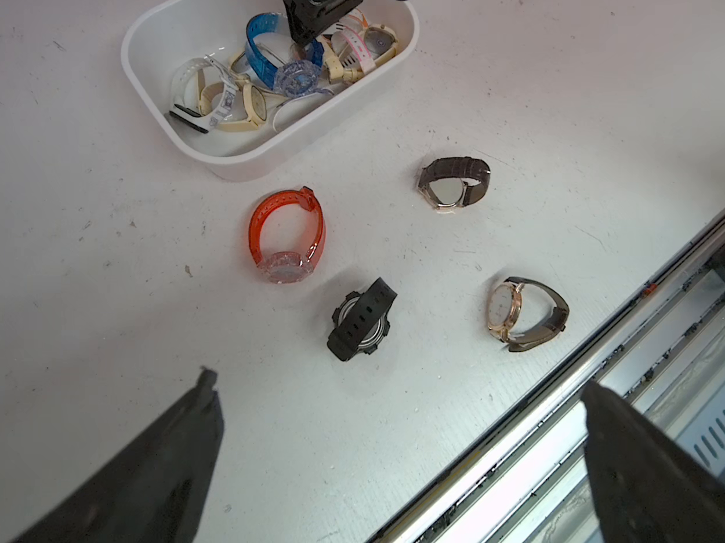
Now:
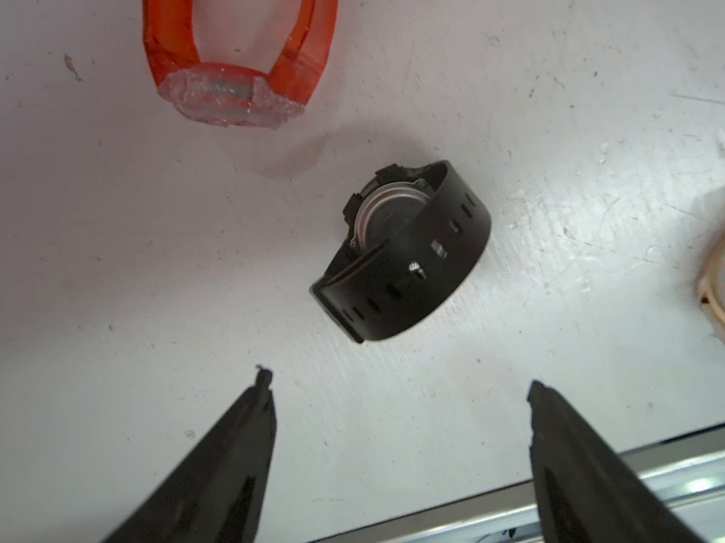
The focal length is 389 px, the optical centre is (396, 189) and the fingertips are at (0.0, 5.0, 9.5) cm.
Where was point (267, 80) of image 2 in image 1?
[306, 256]
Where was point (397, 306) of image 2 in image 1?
[357, 331]
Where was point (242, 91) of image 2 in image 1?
[296, 260]
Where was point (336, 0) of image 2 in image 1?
[324, 229]
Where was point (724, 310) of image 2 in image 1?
[492, 325]
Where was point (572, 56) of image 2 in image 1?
[416, 242]
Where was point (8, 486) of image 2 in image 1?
out of view
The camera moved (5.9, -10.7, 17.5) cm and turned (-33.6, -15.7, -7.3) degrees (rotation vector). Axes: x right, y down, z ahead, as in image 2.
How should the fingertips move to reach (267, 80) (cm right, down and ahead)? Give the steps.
Same point in image 1: (306, 256)
Lens distortion: small
Corrected for the turn = (306, 256) rotated by (33.6, 15.7, 7.3) degrees = (422, 12)
Shift in x = 422 − 267 = 155 px
Pixels from centre = 422 − 396 = 26 px
Depth = (focal length × move right − pixels from centre × move ahead) / shift = (389 × 5.9 − 26 × 17.5) / 155 = (2295.1 − 455) / 155 = 1840.1 / 155 = 11.9 cm
Right of the camera ≈ -4.0 cm
Down from the camera ≈ -3.1 cm
From the fingertips = (right, down, depth) − fingertips = (-4.0, -3.1, 11.9) − (0.0, 5.0, 9.5) = (-4.0, -8.1, 2.4) cm
Between the fingers? no
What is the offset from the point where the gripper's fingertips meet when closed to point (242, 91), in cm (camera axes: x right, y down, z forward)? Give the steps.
Same point in image 1: (296, 260)
Lens distortion: small
Corrected for the turn = (296, 260) rotated by (33.6, 15.7, 7.3) degrees = (411, 15)
Shift in x = 411 − 242 = 169 px
Pixels from centre = 411 − 396 = 15 px
Depth = (focal length × move right − pixels from centre × move ahead) / shift = (389 × 5.9 − 15 × 17.5) / 169 = (2295.1 − 262.5) / 169 = 2032.6 / 169 = 12.0 cm
Right of the camera = (x − centre x) × depth / focal length = (242 − 396) × 12.0 / 389 = -4.8 cm
Down from the camera = (y − centre y) × depth / focal length = (91 − 189) × 12.0 / 389 = -3.0 cm
From the fingertips = (right, down, depth) − fingertips = (-4.8, -3.0, 12.0) − (0.0, 5.0, 9.5) = (-4.8, -8.0, 2.5) cm
Between the fingers? no
